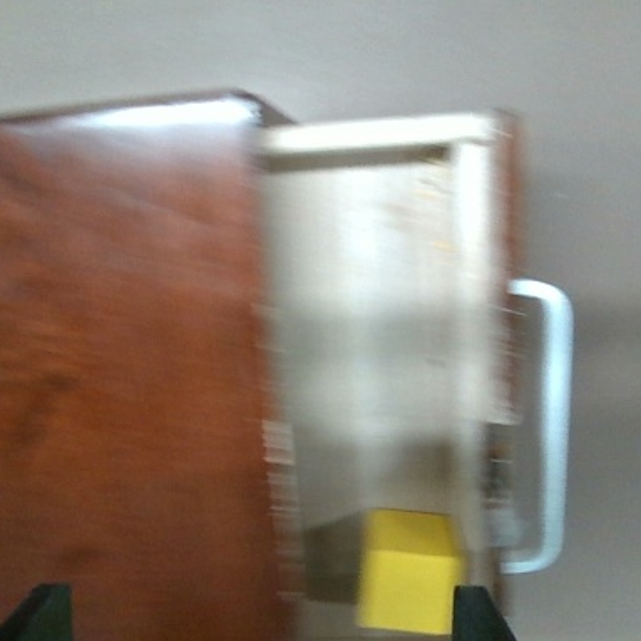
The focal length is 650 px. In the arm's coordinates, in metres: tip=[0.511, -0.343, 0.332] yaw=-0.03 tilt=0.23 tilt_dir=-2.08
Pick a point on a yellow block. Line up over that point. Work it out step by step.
Yellow block: pixel (409, 571)
Spot straight below the gripper: (324, 362)
Error right in the image ≈ 0.047 m
Error up in the image ≈ -0.099 m
Image right, in the arm's axes = (cos(yaw), sin(yaw)) = (cos(-0.03), sin(-0.03)) = (1.000, -0.030)
Image up, in the arm's axes = (-sin(yaw), cos(yaw)) = (0.030, 1.000)
Move = error right * image right + error up * image up = 0.047 * (1.000, -0.030) + (-0.099) * (0.030, 1.000) = (0.044, -0.100) m
Goal = tip + move = (0.511, -0.343) + (0.044, -0.100) = (0.555, -0.443) m
Length of the move = sqrt(0.044^2 + (-0.100)^2) = 0.109 m
Lined up before the move (within 0.02 m)? 0.109 >= 0.02, so no
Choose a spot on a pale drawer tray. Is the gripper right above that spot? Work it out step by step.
Pale drawer tray: pixel (384, 317)
Spot straight below the gripper: (324, 362)
Error right in the image ≈ 0.032 m
Error up in the image ≈ 0.026 m
Image right, in the arm's axes = (cos(yaw), sin(yaw)) = (cos(-0.03), sin(-0.03)) = (1.000, -0.030)
Image up, in the arm's axes = (-sin(yaw), cos(yaw)) = (0.030, 1.000)
Move = error right * image right + error up * image up = 0.032 * (1.000, -0.030) + 0.026 * (0.030, 1.000) = (0.033, 0.025) m
Goal = tip + move = (0.511, -0.343) + (0.033, 0.025) = (0.544, -0.318) m
Length of the move = sqrt(0.033^2 + 0.025^2) = 0.041 m
Lined up (within 0.02 m)? 0.041 >= 0.02, so no
